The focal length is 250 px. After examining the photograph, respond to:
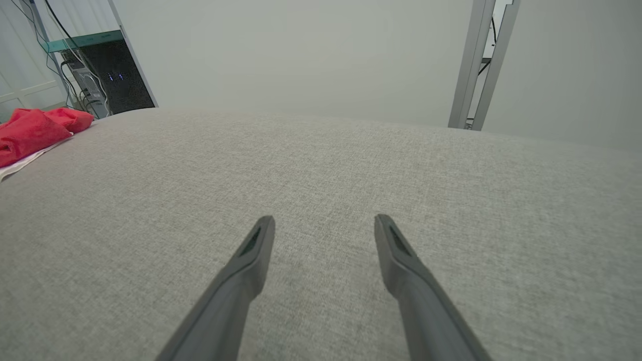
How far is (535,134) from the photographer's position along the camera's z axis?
46.6 centimetres

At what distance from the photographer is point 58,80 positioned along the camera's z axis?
1325 millimetres

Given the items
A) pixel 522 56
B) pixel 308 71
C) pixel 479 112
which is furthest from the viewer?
pixel 308 71

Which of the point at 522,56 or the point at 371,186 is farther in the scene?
the point at 522,56

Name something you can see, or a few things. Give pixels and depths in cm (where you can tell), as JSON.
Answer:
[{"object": "metal post", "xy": [476, 64], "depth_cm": 44.6}, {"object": "garment", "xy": [30, 132]}]

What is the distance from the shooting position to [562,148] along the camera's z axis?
196 millimetres

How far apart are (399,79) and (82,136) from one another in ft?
1.80

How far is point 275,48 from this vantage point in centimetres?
58.2

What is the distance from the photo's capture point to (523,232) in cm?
12.3

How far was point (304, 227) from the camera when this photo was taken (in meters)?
0.14

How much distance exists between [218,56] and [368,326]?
2.542ft

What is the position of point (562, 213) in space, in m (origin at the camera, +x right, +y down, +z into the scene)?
(0.135, 0.007, 0.133)

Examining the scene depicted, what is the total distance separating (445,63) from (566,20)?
0.18 meters

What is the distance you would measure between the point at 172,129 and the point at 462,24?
49.4 cm

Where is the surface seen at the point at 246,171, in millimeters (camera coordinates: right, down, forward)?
(-58, -23, 193)

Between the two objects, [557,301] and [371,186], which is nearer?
[557,301]

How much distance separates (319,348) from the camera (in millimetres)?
88

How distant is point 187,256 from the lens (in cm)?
12.9
